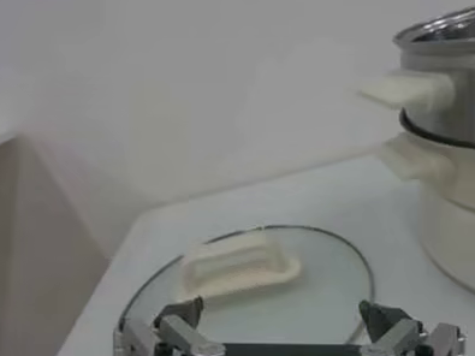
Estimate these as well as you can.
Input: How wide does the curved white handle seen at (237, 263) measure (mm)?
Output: approximately 54 millimetres
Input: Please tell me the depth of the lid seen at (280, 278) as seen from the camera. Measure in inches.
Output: approximately 15.9 inches
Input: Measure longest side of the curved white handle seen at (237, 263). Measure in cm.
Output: approximately 10.7 centimetres
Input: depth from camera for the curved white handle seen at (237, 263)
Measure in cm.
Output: approximately 40.9 centimetres
